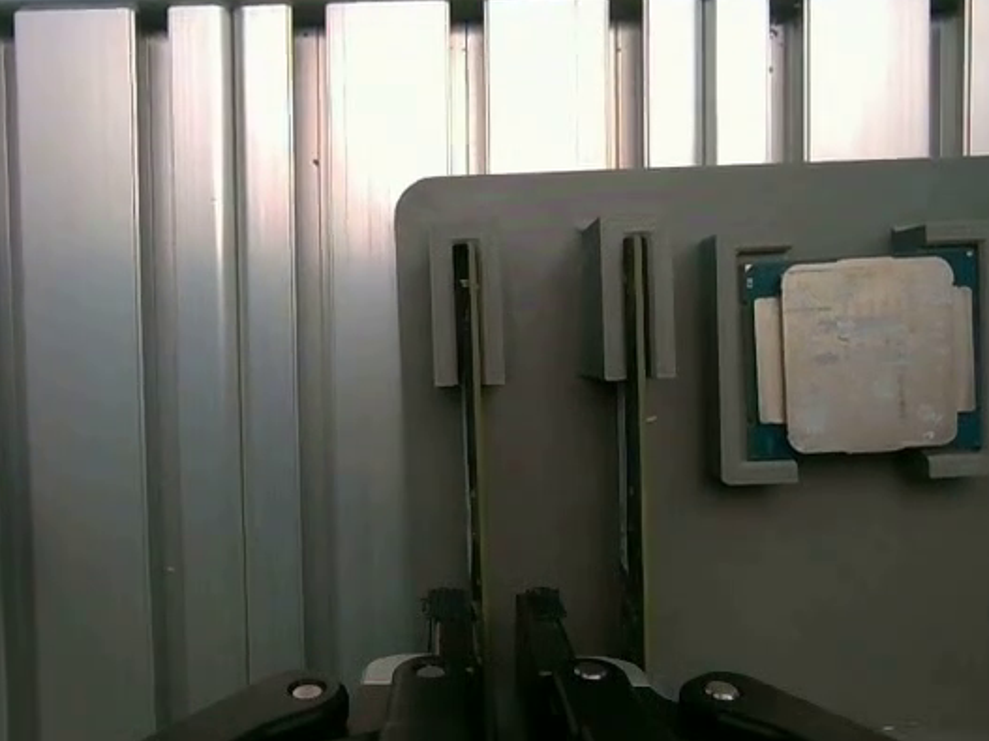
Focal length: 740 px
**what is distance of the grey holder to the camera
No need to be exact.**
180 millimeters

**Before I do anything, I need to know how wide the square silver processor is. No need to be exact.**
43 millimeters

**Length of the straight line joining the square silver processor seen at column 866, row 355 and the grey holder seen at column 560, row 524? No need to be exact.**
79 millimeters

